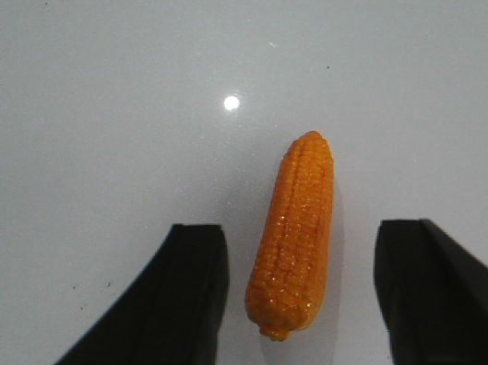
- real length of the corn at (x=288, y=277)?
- 13.0 centimetres
